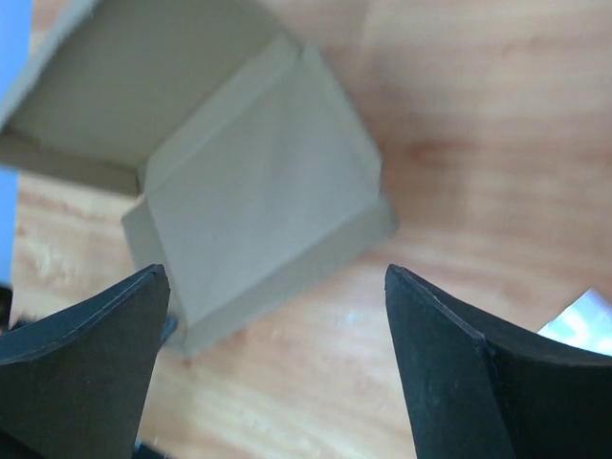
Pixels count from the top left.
Q1. Are the gripper and the paper box seen at (171,105) aligned to within 4 centimeters? Yes or no?
A1. No.

Q2. How far does the camera sit from the paper box seen at (171,105)?
A2. ~34 centimeters.

